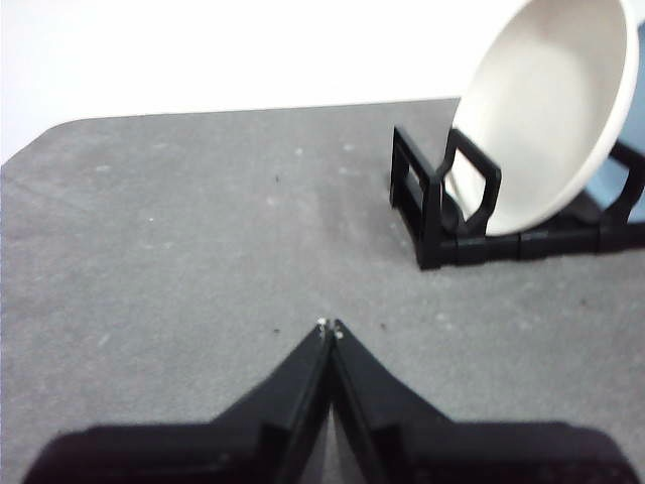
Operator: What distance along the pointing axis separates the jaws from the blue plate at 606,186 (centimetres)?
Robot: ~29.5 cm.
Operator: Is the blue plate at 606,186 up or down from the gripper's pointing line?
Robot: Down.
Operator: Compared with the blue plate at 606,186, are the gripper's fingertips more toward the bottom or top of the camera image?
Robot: Bottom.
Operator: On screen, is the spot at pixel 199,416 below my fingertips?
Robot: Yes.
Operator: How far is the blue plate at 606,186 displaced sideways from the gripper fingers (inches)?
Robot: Right 9.9 in.
